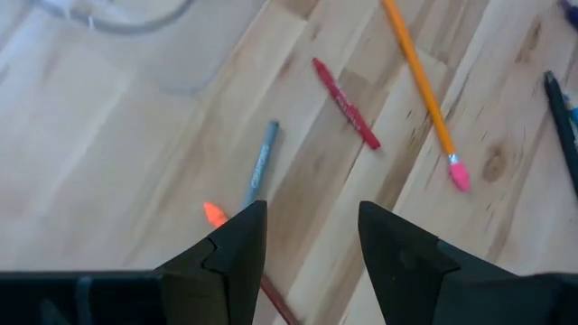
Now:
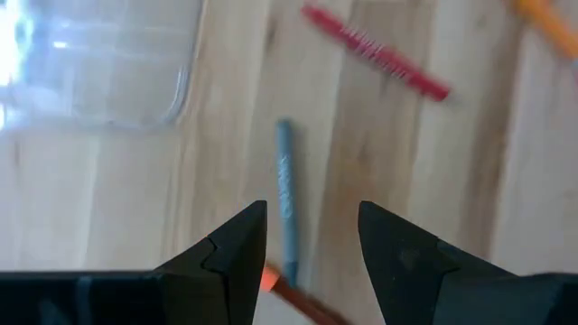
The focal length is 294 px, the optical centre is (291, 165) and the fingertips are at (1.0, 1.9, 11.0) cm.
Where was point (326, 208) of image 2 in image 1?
[281, 191]
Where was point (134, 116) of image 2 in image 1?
[168, 76]
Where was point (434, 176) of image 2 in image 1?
[355, 195]
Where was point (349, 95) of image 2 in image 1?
[322, 123]
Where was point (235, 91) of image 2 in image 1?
[248, 90]
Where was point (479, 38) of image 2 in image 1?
[405, 122]
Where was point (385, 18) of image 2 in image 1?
[359, 87]
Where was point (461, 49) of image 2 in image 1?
[394, 124]
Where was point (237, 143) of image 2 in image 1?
[236, 125]
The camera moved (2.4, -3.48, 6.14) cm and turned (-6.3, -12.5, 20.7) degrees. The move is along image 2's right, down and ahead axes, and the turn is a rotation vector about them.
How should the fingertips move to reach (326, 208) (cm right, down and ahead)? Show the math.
Match in image 1: (281, 191)
Lens distortion: small
With the camera's turn undone = (281, 191) rotated by (6.3, 12.5, -20.7) degrees = (349, 150)
Parallax in y = 150 - 208 = -58 px
Pixels from centre = 150 - 165 = -15 px
Depth = (focal length × move down - pixels from centre × move ahead) / parallax = (294 × (-3.48) - (-15) × 6.14) / (-58) = (-1023.12 - (-92.1)) / (-58) = -931.02 / (-58) = 16.1 cm
Right of the camera = (x - centre x) × depth / focal length = (326 - 291) × 16.1 / 294 = 1.9 cm
Down from the camera = (y - centre y) × depth / focal length = (208 - 165) × 16.1 / 294 = 2.4 cm
Offset = (right, down, depth) - fingertips = (1.9, 2.4, 16.1) - (1.0, 1.9, 11.0) = (0.9, 0.5, 5.1) cm
Between the fingers? no
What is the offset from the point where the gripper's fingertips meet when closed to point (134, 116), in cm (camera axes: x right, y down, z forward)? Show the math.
Match in image 1: (168, 76)
Lens distortion: small
With the camera's turn undone = (168, 76) rotated by (6.3, 12.5, -20.7) degrees = (207, 85)
Parallax in x = 207 - 134 = 73 px
Pixels from centre = 207 - 291 = -84 px
Depth = (focal length × move right - pixels from centre × move ahead) / parallax = (294 × 2.4 - (-84) × 6.14) / 73 = (705.6 - (-515.76)) / 73 = 1221.36 / 73 = 16.7 cm
Right of the camera = (x - centre x) × depth / focal length = (134 - 291) × 16.7 / 294 = -8.9 cm
Down from the camera = (y - centre y) × depth / focal length = (116 - 165) × 16.7 / 294 = -2.8 cm
Offset = (right, down, depth) - fingertips = (-8.9, -2.8, 16.7) - (1.0, 1.9, 11.0) = (-9.9, -4.7, 5.7) cm
Between the fingers? no
